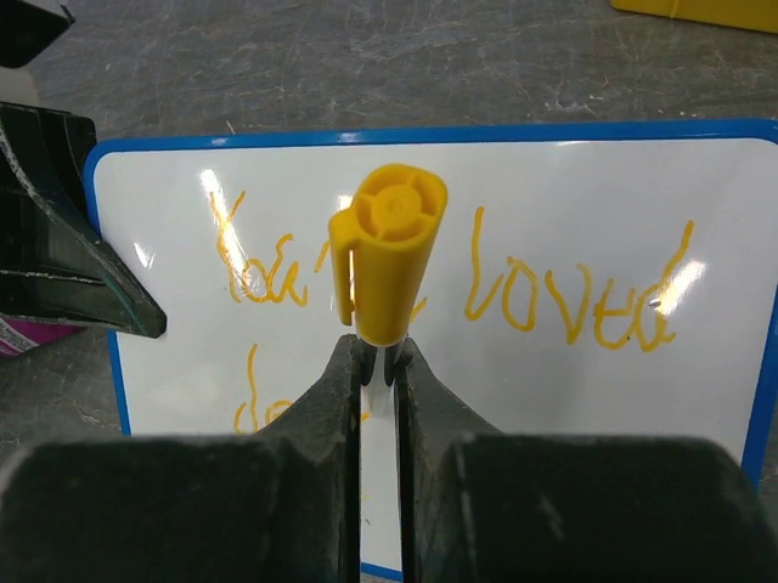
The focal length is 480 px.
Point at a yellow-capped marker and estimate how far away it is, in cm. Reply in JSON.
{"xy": [387, 230], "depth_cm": 6.4}
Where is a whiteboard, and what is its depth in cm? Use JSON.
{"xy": [598, 292], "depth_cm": 17.3}
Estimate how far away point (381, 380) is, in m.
0.133
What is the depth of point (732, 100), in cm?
31.8
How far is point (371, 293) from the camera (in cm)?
7.9
